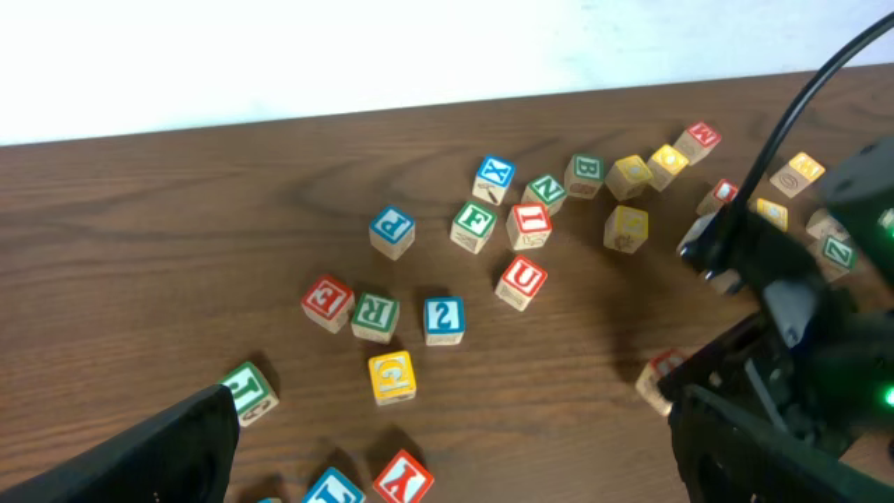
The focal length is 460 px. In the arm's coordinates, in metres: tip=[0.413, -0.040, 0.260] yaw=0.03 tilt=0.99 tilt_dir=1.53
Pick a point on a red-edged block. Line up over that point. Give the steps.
Red-edged block: pixel (327, 302)
Spot straight below the gripper: (407, 481)
Gap right in the image ≈ -0.067 m
Gap up in the image ≈ 0.124 m
Image right, in the arm's axes = (cos(yaw), sin(yaw)) = (cos(0.03), sin(0.03)) = (1.000, 0.030)
Image up, in the arm's axes = (-sin(yaw), cos(yaw)) = (-0.030, 1.000)
Move = gap right × image right + gap up × image up = -0.067 × (1.000, 0.030) + 0.124 × (-0.030, 1.000) = (-0.071, 0.122) m
Target = tip + move = (0.413, -0.040) + (-0.071, 0.122) = (0.342, 0.082) m
Length of the move = √((-0.071)² + 0.122²) = 0.141 m
Lined up before moving (within 0.02 m)? 0.141 ≥ 0.02, so no
